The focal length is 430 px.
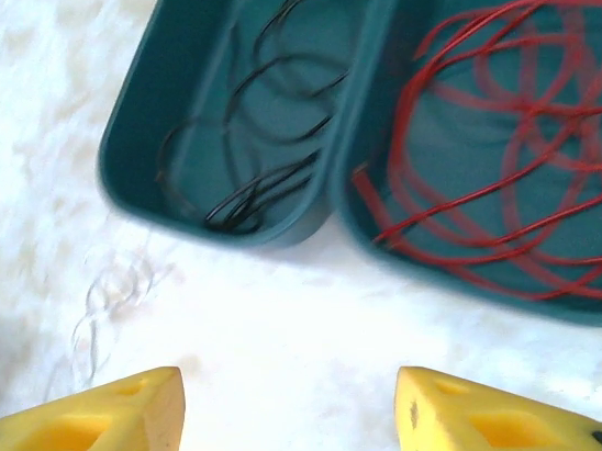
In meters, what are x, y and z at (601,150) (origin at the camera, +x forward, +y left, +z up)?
(0.241, -0.166, 0.041)

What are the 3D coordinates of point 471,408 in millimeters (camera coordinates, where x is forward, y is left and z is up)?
(72, -28, -30)

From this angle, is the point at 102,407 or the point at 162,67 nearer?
the point at 102,407

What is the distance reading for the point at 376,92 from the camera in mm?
244

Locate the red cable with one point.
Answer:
[506,177]

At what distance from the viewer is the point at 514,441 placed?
0.07 m

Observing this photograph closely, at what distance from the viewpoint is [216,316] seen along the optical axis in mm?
301

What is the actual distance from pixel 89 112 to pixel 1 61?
0.17 m

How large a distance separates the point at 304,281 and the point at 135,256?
0.14 m

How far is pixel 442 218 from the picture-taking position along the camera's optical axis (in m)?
0.26

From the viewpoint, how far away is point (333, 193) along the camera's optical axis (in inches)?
8.78

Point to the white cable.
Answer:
(111, 292)

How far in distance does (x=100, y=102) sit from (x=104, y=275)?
6.55 inches

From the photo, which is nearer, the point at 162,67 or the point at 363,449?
the point at 363,449

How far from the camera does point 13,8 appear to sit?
483 mm

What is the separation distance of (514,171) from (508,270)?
0.193 feet

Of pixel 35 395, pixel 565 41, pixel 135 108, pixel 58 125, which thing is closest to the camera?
pixel 565 41

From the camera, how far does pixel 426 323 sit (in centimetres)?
25.5

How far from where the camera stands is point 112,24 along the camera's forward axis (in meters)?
0.42

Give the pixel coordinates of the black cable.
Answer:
(254, 166)
